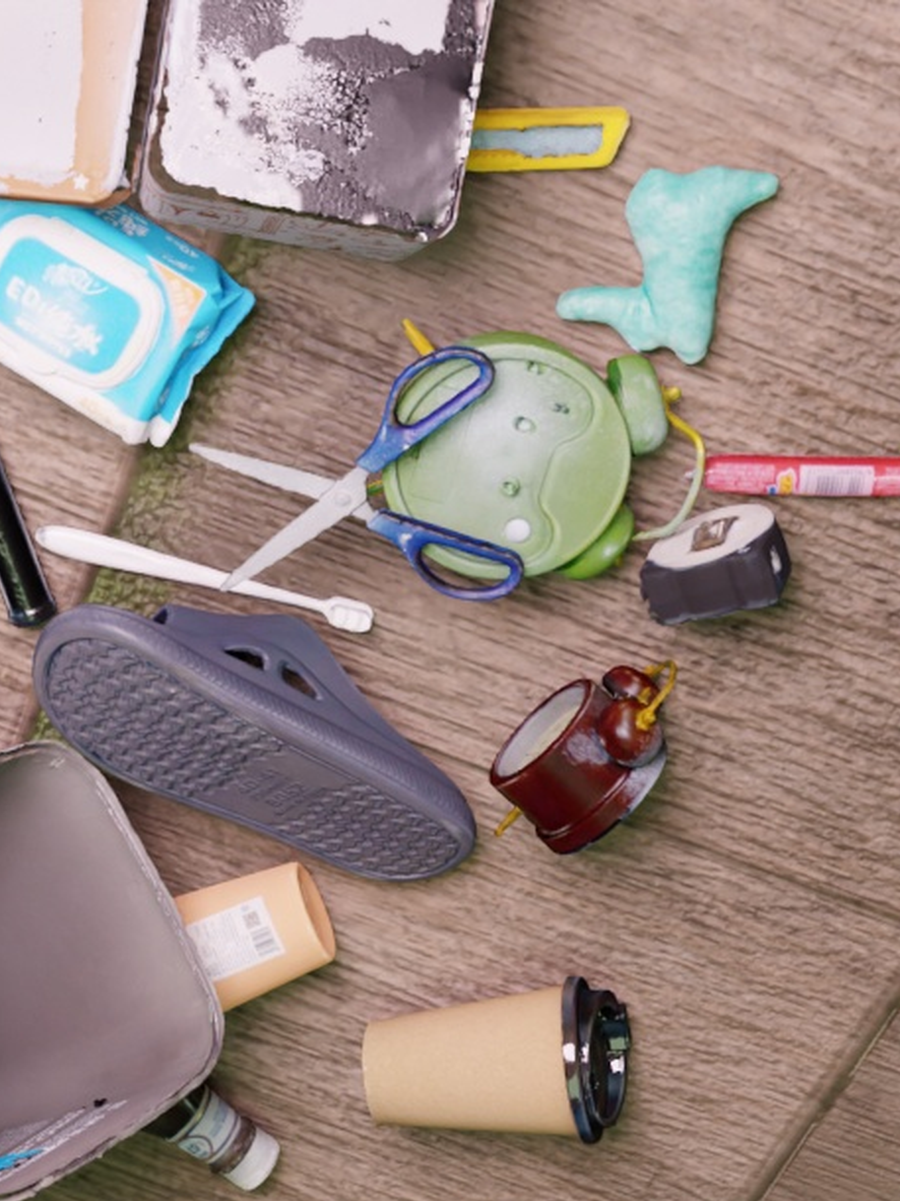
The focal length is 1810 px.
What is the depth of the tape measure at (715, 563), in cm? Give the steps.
Edges: (639, 580), (788, 550)
Real size across the line of sight: about 7.4 cm
Size in the image = sqrt((788 - 639)^2 + (580 - 550)^2) = 152 px
Depth = focal length * real size / size in the image = 1810 * 7.4 / 152 = 88.1 cm
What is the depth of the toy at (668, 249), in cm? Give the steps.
Edges: (721, 166), (640, 352)
Real size across the line of sight: about 9.4 cm
Size in the image = sqrt((721 - 640)^2 + (352 - 166)^2) = 203 px
Depth = focal length * real size / size in the image = 1810 * 9.4 / 203 = 83.8 cm
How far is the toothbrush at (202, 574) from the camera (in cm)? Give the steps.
Edges: (32, 534), (373, 621)
Real size across the line of sight: about 18.2 cm
Size in the image = sqrt((373 - 32)^2 + (621 - 534)^2) = 352 px
Depth = focal length * real size / size in the image = 1810 * 18.2 / 352 = 93.6 cm
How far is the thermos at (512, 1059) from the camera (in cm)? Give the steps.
Edges: (363, 1040), (628, 1062)
Real size across the line of sight: about 15.0 cm
Size in the image = sqrt((628 - 363)^2 + (1062 - 1040)^2) = 266 px
Depth = focal length * real size / size in the image = 1810 * 15.0 / 266 = 102.1 cm
